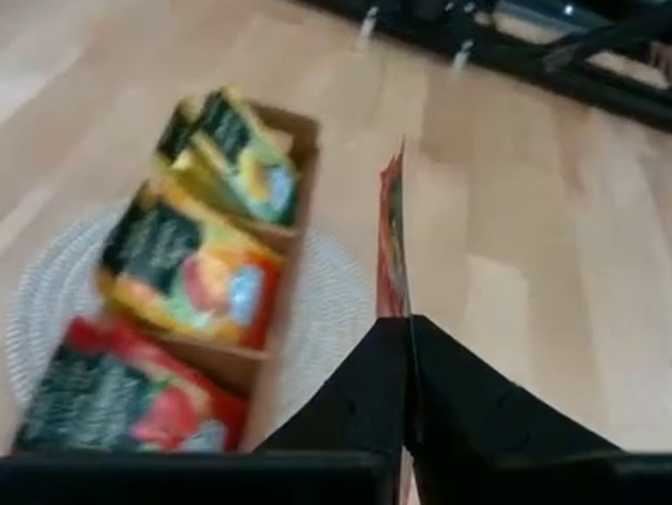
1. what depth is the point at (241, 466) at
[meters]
about 0.035 meters
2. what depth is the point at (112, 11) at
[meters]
about 0.503 meters
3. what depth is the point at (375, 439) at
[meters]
about 0.062 meters
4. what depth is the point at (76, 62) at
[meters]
about 0.438 meters
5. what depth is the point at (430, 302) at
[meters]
about 0.361 meters
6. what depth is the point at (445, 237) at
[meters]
about 0.407 meters
